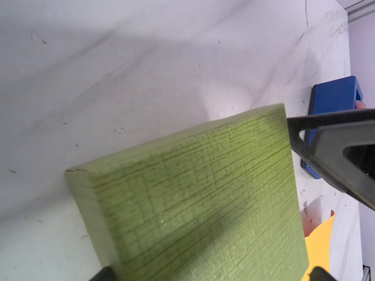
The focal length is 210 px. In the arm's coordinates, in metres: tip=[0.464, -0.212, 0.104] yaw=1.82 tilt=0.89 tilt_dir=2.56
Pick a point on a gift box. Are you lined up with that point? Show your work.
Gift box: pixel (196, 218)
Where the gripper would land if lowered vertically: (207, 274)
Offset right in the picture ≈ -0.008 m
Offset up in the picture ≈ 0.027 m
Picture right, in the arm's axes = (cos(yaw), sin(yaw)) = (cos(1.82), sin(1.82)) = (-0.247, 0.969)
Picture up, in the arm's axes = (-sin(yaw), cos(yaw)) = (-0.969, -0.247)
Move = offset right · picture right + offset up · picture up = -0.008 · (-0.247, 0.969) + 0.027 · (-0.969, -0.247) = (-0.024, -0.014) m
Target = tip + move = (0.464, -0.212) + (-0.024, -0.014) = (0.440, -0.226) m
Length of the move = √((-0.024)² + (-0.014)²) = 0.028 m
Lined up (within 0.02 m)? 0.028 ≥ 0.02, so no
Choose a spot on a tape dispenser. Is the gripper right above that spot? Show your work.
Tape dispenser: pixel (332, 96)
Where the gripper would land if lowered vertically: (207, 274)
Offset right in the picture ≈ 0.305 m
Offset up in the picture ≈ 0.174 m
Picture right, in the arm's axes = (cos(yaw), sin(yaw)) = (cos(1.82), sin(1.82)) = (-0.247, 0.969)
Picture up, in the arm's axes = (-sin(yaw), cos(yaw)) = (-0.969, -0.247)
Move = offset right · picture right + offset up · picture up = 0.305 · (-0.247, 0.969) + 0.174 · (-0.969, -0.247) = (-0.244, 0.253) m
Target = tip + move = (0.464, -0.212) + (-0.244, 0.253) = (0.220, 0.041) m
Length of the move = √((-0.244)² + 0.253²) = 0.351 m
Lined up (within 0.02 m)? 0.351 ≥ 0.02, so no
